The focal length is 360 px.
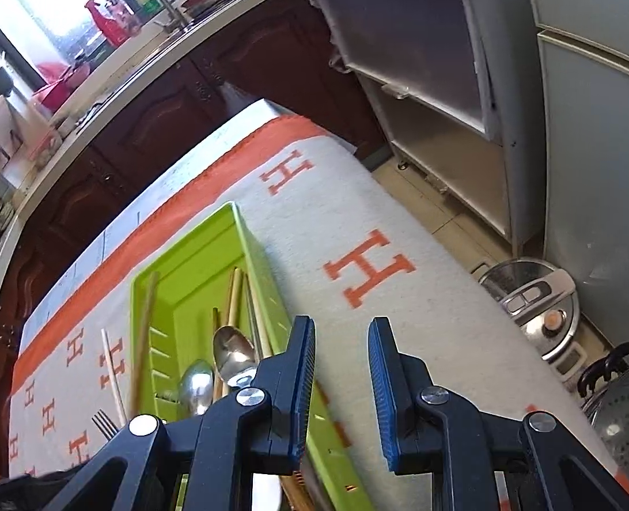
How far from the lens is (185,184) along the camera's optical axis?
446 mm

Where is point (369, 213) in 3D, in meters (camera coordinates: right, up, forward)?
(0.040, 0.031, 0.254)

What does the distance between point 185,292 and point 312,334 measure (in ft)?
0.704

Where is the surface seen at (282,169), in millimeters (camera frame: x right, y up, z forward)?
(-32, 84, 338)

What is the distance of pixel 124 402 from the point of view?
27.2 centimetres

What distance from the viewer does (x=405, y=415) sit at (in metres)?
0.075

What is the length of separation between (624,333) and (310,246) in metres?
0.647

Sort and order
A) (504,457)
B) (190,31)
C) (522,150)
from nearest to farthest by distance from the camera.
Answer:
(504,457) → (522,150) → (190,31)

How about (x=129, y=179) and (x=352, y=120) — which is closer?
(x=129, y=179)

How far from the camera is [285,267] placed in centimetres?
26.4

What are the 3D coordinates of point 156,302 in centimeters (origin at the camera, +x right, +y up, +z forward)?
(-13.8, -4.1, 28.4)

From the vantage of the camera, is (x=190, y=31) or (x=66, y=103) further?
(x=66, y=103)

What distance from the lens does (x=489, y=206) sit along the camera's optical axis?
75.7cm

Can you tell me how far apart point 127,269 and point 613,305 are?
783mm

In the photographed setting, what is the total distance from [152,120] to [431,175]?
0.812m

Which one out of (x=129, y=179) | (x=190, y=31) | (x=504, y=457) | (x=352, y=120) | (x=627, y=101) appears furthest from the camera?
(x=352, y=120)

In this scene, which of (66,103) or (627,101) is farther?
(66,103)

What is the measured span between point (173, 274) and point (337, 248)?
14.2 cm

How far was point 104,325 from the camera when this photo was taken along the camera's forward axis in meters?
0.355

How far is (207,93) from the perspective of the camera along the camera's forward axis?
0.867 meters

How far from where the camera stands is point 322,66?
3.066ft

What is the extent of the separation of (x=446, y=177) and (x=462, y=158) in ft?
0.568

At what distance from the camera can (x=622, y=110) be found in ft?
0.819
